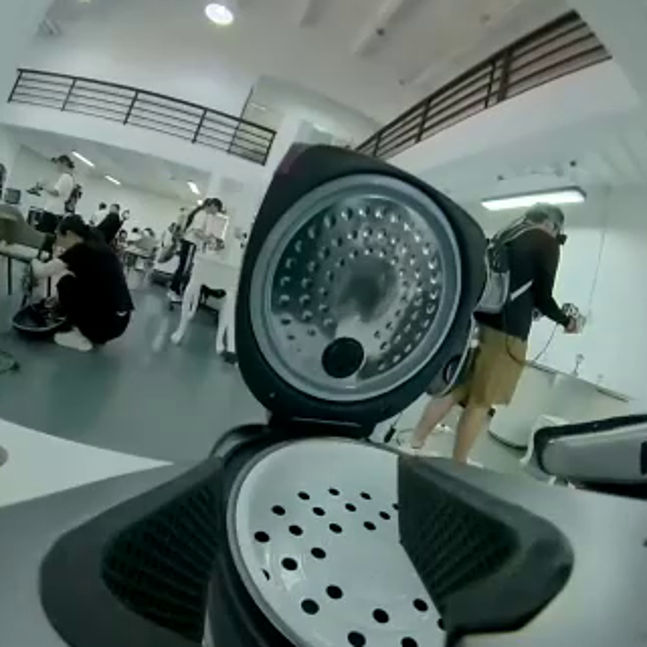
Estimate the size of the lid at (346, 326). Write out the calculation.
Physical size ≈ 25.6 cm
Edges: (321, 418), (392, 167)
Apparent size = √((392 − 321)² + (418 − 167)²) = 261 px
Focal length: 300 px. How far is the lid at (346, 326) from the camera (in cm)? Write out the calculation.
Depth = focal length × physical size / apparent size = 300 × 25.6 / 261 = 29.4 cm
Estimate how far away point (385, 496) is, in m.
0.274
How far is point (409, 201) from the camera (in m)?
0.275
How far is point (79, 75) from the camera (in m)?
3.926
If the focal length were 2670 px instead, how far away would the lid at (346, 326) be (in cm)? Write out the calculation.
Depth = focal length × physical size / apparent size = 2670 × 25.6 / 261 = 261.9 cm
